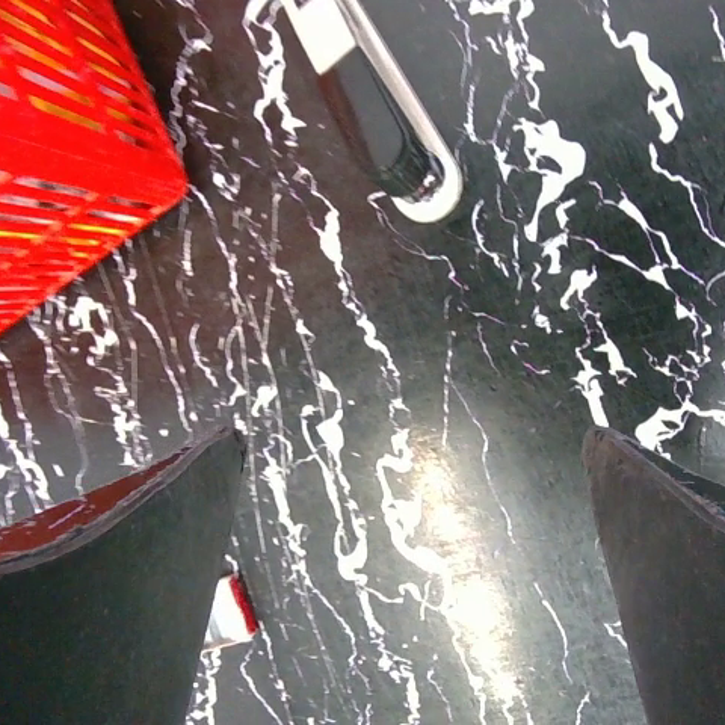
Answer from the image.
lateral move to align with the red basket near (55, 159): Left: 6 in
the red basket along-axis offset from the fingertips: 6 in
